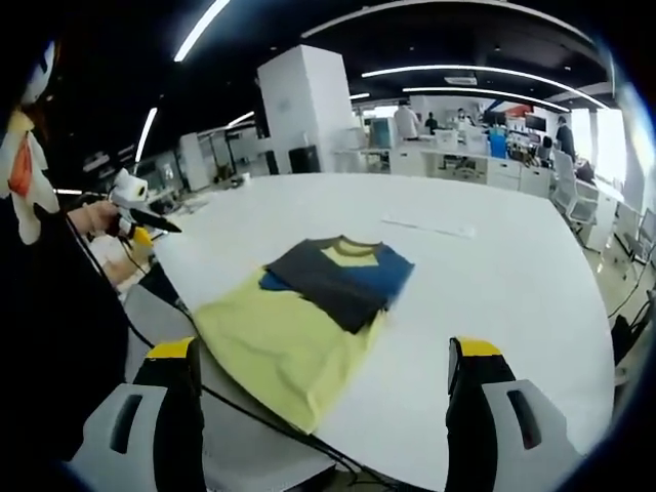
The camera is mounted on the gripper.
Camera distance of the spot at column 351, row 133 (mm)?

2602

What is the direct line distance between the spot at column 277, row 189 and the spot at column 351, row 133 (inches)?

72.7

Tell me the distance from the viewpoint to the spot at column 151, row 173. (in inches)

166.3

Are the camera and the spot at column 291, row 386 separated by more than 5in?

yep

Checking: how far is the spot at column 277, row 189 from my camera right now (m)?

1.307

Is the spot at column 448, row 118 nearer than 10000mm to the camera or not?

yep

